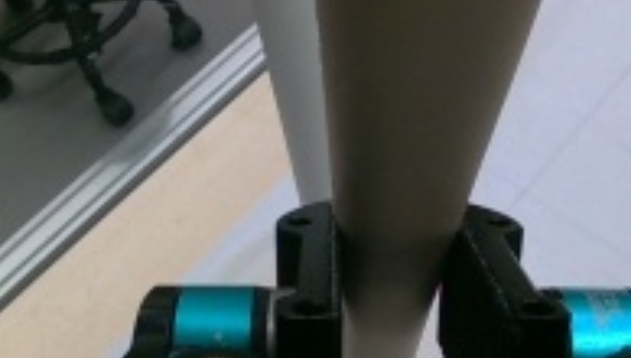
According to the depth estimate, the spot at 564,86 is 1.6ft from the camera.
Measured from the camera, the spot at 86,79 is 4.7ft away.
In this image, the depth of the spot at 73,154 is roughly 4.4ft.
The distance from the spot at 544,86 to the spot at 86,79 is 3.7ft.
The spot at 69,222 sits 4.1ft from the camera.
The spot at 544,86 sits 1.6ft from the camera.
